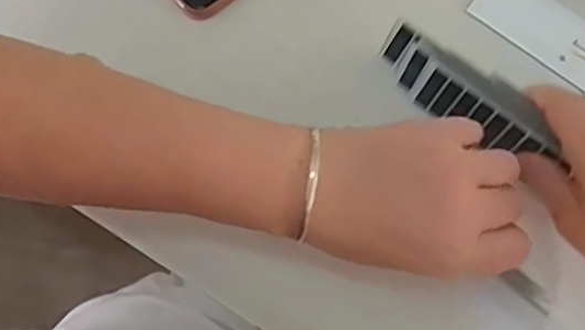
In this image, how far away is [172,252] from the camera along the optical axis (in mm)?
390

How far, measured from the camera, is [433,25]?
0.429 metres

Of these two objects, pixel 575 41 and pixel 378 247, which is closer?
pixel 378 247

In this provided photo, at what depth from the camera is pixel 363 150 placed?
323 millimetres

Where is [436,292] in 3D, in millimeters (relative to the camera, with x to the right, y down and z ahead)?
(81, 70, 382)

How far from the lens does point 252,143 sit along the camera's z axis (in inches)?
12.94

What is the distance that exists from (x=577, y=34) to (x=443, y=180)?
0.185 meters

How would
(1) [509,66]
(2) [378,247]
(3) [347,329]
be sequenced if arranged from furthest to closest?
1. (1) [509,66]
2. (3) [347,329]
3. (2) [378,247]

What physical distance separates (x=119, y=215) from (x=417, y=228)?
6.66 inches

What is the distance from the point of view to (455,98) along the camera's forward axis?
1.269 feet

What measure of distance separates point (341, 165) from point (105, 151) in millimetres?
113

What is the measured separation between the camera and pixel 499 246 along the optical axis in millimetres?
330

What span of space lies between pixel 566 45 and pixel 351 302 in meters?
0.218

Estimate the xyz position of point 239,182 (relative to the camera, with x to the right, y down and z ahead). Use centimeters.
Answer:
(-2.5, 0.8, 32.6)

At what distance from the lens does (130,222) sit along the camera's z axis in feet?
1.261

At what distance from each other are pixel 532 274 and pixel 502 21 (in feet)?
0.535

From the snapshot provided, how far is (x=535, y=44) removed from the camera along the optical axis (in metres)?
0.430

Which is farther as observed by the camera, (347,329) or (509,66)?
(509,66)

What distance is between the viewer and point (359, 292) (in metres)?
0.385

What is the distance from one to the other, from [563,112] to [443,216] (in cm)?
9.4

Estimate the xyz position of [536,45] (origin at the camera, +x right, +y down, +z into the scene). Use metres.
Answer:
(0.161, -0.079, 0.430)

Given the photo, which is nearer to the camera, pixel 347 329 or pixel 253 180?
pixel 253 180

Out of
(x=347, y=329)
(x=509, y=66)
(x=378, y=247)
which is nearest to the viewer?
(x=378, y=247)
